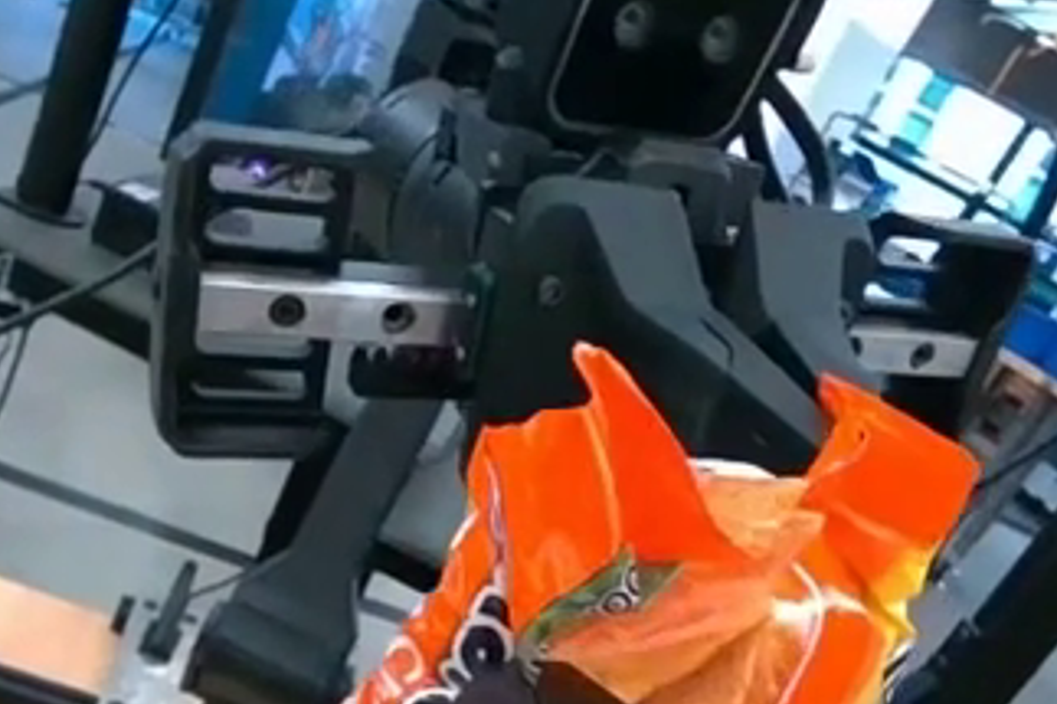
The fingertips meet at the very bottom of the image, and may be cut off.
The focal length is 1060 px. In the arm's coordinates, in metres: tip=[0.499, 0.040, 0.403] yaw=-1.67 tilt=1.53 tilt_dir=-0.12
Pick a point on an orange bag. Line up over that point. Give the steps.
Orange bag: at (675, 620)
Where the gripper would land: (515, 696)
Gap right in the picture ~ 0.010 m
Gap up in the picture ~ -0.002 m
Picture right, in the arm's axes = (cos(yaw), sin(yaw)) = (cos(-1.67), sin(-1.67)) = (-0.099, -0.995)
Picture up, in the arm's axes = (-sin(yaw), cos(yaw)) = (0.995, -0.099)
Move = gap right * picture right + gap up * picture up = 0.010 * (-0.099, -0.995) + (-0.002) * (0.995, -0.099) = (-0.003, -0.010) m
Goal = tip + move = (0.499, 0.040) + (-0.003, -0.010) = (0.496, 0.030) m
Distance to move = sqrt((-0.003)**2 + (-0.010)**2) = 0.010 m
Already lined up (within 0.02 m)? 0.010 < 0.02, so yes
